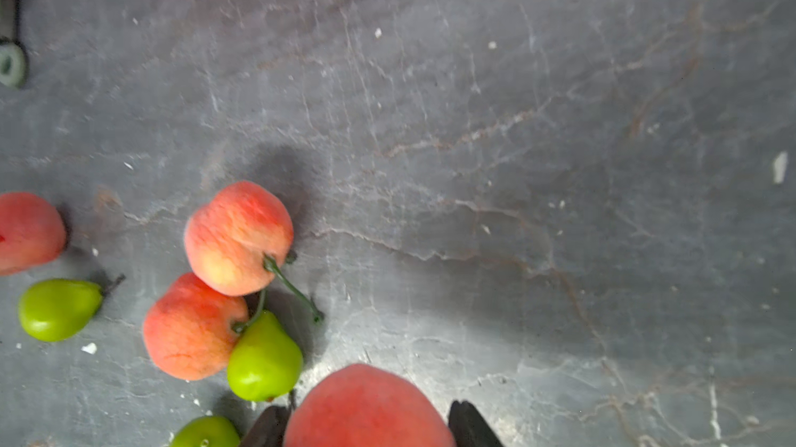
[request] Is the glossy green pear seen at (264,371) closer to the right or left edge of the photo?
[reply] Left
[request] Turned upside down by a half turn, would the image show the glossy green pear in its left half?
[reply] No
